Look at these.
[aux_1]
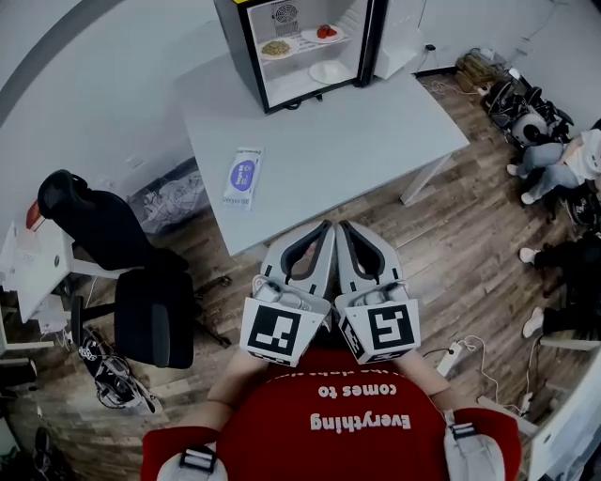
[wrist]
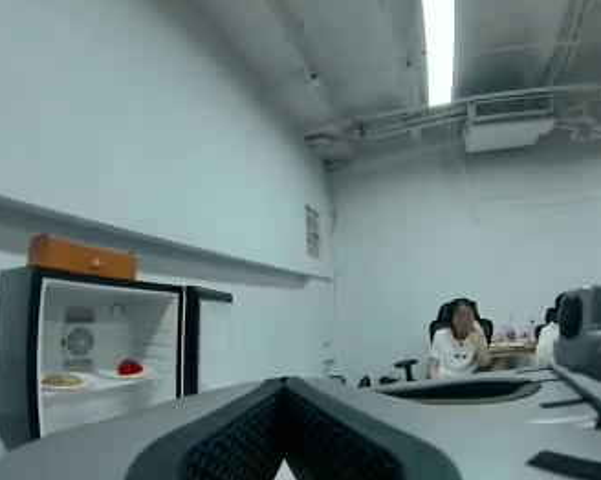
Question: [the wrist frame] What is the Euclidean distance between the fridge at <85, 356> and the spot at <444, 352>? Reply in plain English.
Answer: Close to 2.10 m.

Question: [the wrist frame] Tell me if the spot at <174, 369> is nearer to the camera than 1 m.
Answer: Yes.

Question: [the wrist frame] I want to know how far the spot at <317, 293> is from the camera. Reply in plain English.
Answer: Close to 3.14 m.

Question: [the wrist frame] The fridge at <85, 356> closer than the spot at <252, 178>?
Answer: Yes.

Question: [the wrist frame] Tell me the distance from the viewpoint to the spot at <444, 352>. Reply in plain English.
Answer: The camera is 1.82 m from the spot at <444, 352>.

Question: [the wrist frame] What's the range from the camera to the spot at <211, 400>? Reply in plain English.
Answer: I'd estimate 0.09 m.

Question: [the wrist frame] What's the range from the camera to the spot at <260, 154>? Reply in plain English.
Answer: The spot at <260, 154> sits about 2.18 m away.

